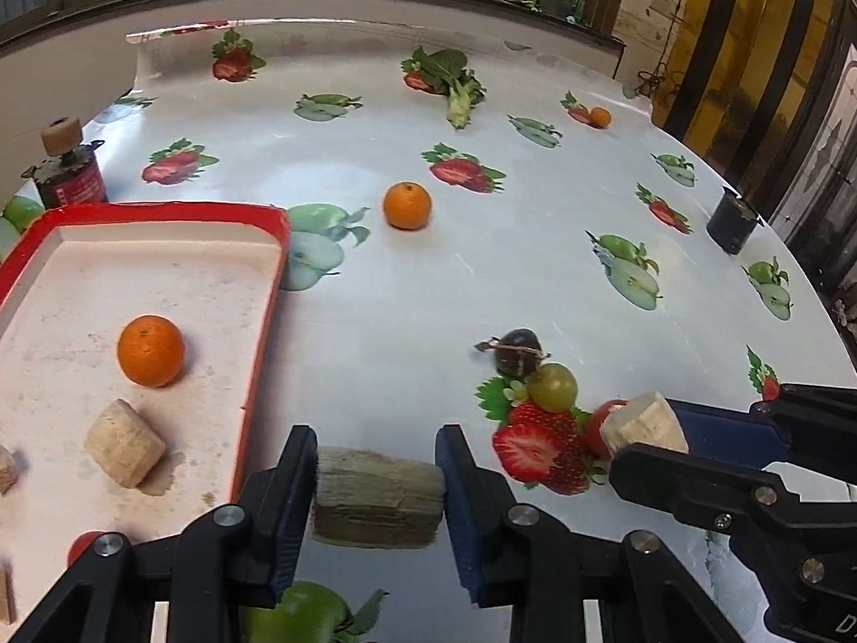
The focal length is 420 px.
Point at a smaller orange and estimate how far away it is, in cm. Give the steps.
Location: (408, 204)
Endpoints: (382, 205), (431, 205)
Span in the image = 431 - 382 = 49 px
Real span ~ 3.5 cm
Depth = focal length * real span / span in the image = 420 * 3.5 / 49 = 30.0 cm
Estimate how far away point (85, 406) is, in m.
0.180
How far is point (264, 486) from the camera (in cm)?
8.9
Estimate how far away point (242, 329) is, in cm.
22.4
